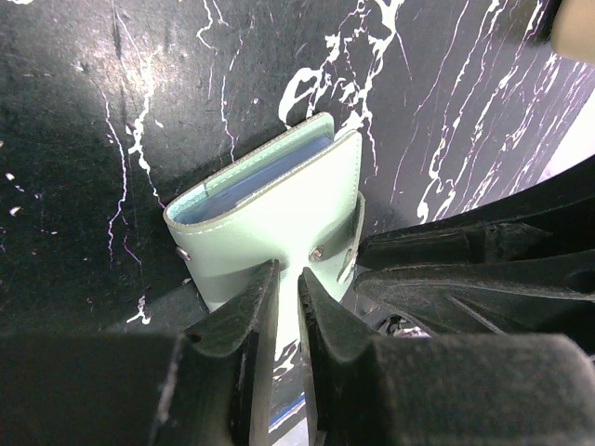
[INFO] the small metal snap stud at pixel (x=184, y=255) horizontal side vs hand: left
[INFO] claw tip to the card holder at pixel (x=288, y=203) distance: 3.5 centimeters
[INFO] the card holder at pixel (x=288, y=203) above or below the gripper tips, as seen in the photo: above
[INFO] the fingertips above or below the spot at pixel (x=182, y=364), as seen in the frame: above
